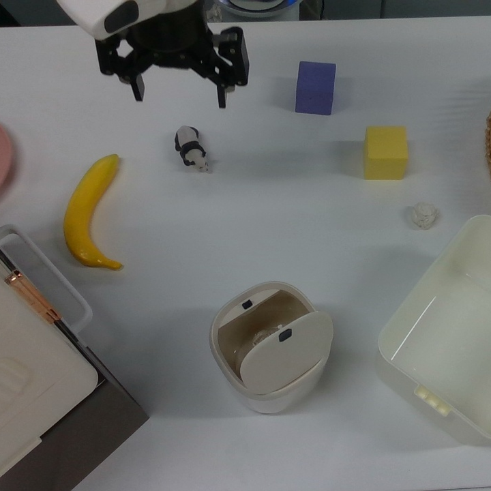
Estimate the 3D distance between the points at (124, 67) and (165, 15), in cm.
12.8
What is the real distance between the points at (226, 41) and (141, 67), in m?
0.094
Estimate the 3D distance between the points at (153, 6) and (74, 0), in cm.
6.1
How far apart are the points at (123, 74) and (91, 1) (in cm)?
16.0
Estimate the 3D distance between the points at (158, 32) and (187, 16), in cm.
2.9
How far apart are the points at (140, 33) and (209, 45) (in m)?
0.072
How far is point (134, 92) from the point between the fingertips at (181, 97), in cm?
5.2
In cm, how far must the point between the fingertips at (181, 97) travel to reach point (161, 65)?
6.8
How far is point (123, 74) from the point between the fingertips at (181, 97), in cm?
7.1
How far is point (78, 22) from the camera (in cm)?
48.3
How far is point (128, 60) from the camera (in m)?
0.641
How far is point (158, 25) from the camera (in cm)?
53.5
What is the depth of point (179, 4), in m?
0.513
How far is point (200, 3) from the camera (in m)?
0.552
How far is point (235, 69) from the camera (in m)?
0.619
